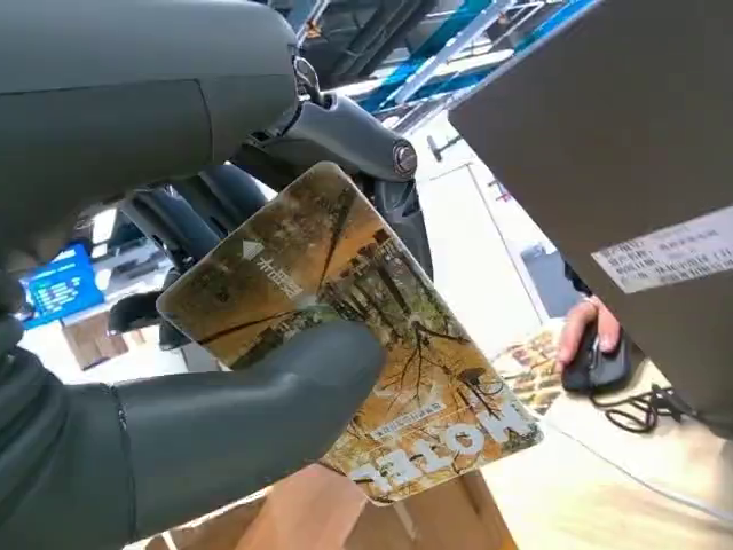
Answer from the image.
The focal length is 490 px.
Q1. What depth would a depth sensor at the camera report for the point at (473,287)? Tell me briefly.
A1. 63.5 cm, roughly.

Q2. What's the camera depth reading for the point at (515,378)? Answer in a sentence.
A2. It's about 53.2 cm away.

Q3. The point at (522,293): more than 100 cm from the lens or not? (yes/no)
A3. No.

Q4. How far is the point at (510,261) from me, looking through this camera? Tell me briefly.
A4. 66.3 cm from the camera.

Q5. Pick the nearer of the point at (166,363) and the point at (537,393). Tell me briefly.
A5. The point at (537,393), I think.

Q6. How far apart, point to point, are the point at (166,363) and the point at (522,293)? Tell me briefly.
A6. Roughly 144.5 cm in a straight line.

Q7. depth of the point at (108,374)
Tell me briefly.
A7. Around 166.0 cm.

